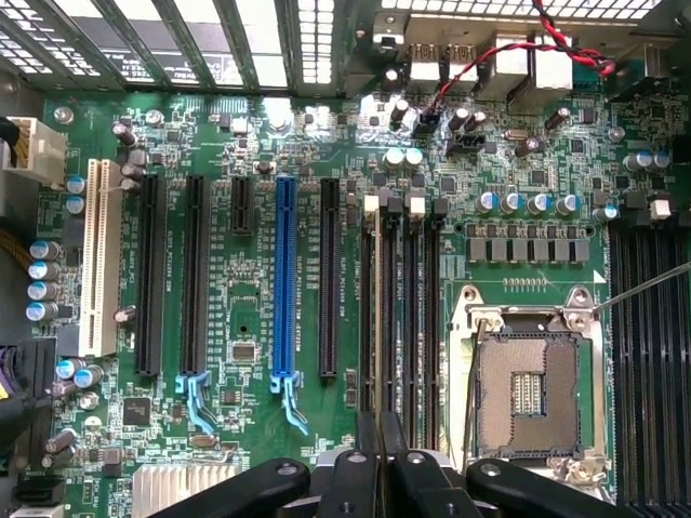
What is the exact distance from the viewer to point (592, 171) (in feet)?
0.711

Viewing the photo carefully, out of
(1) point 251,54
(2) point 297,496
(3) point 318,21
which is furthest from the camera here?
(1) point 251,54

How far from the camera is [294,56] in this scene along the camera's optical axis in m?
0.176

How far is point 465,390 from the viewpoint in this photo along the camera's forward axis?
20.2 cm

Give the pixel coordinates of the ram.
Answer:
(375,326)

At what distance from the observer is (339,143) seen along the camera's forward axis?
210mm

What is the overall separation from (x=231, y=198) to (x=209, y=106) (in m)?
0.050

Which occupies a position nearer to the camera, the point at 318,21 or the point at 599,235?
the point at 318,21

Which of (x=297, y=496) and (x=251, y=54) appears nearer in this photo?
(x=297, y=496)

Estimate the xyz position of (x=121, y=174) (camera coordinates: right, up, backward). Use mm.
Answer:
(-102, 39, -194)

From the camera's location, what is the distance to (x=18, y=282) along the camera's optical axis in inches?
7.52

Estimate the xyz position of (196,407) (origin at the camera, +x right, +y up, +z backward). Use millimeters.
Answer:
(-66, -65, -186)

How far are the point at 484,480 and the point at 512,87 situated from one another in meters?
0.178

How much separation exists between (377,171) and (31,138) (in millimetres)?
151

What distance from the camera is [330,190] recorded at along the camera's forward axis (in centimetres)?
20.2

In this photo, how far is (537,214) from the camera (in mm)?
213

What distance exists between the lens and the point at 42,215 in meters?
0.197

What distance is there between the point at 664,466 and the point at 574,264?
0.106 meters
